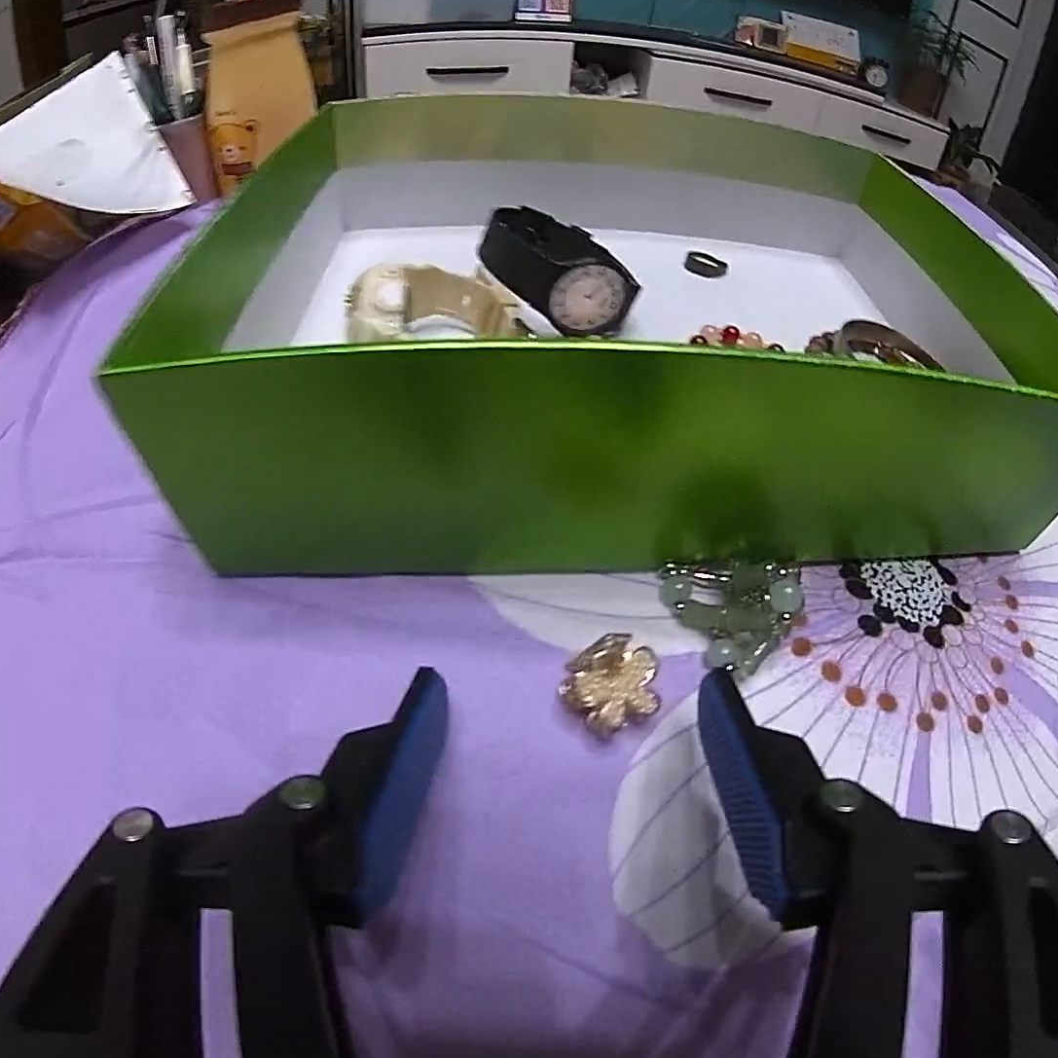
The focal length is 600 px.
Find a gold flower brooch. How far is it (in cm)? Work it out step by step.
Location: (611, 684)
Opposite edges: (574, 713), (655, 655)
Apparent size = √((655 - 574)² + (713 - 655)²) = 100 px
True size ≈ 2.2 cm
Depth = focal length × true size / apparent size = 600 × 2.2 / 100 = 13.2 cm
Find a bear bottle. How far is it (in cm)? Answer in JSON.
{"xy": [249, 95], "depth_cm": 23.9}
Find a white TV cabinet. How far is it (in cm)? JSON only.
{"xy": [648, 76], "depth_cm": 140.5}
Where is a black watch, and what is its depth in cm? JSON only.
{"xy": [565, 275], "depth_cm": 19.4}
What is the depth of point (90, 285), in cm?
23.3
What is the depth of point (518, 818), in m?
0.119
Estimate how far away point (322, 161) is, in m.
0.209
